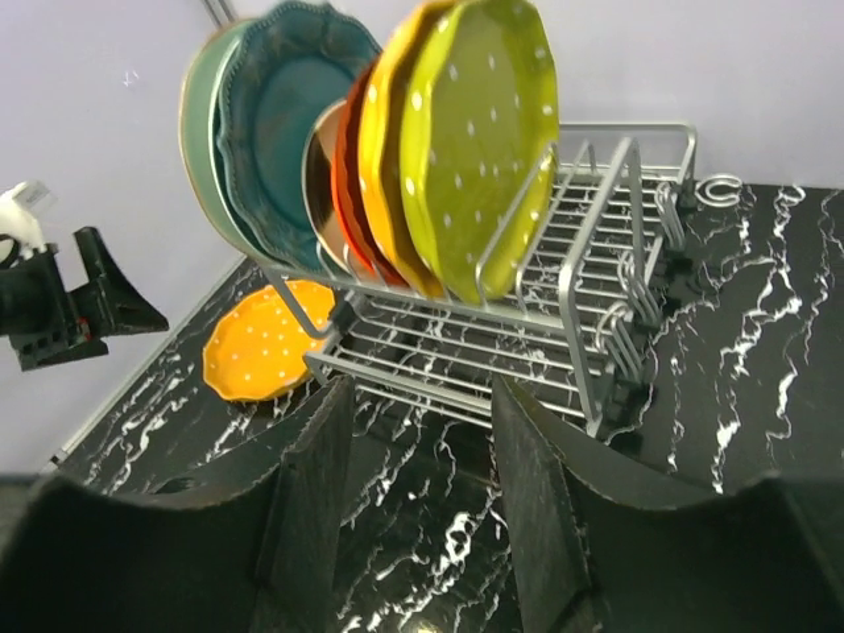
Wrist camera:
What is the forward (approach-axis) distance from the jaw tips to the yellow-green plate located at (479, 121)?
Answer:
It's 20.6 centimeters.
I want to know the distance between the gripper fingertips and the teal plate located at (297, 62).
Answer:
Looks like 32.9 centimeters.
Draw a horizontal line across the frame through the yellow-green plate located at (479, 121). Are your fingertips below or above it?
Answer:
In the frame, the fingertips are below the yellow-green plate located at (479, 121).
